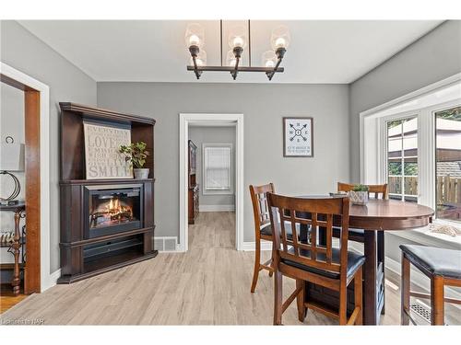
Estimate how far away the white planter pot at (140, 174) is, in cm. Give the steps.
Endpoints: (133, 171), (149, 171)
True span ~ 21.8 cm
Span in pixels = 149 - 133 = 16 px
Focal length ~ 220 px
Depth = focal length * true span / span in pixels = 220 * 21.8 / 16 = 299.8 cm
